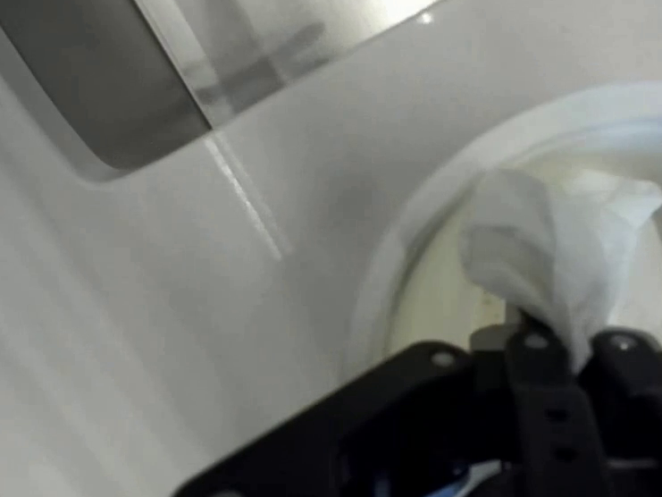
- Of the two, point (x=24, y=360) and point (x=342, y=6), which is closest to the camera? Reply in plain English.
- Point (x=24, y=360), I think.
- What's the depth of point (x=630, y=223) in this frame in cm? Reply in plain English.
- Roughly 14.0cm.
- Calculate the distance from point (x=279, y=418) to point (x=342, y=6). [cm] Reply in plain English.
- Close to 23.0cm.
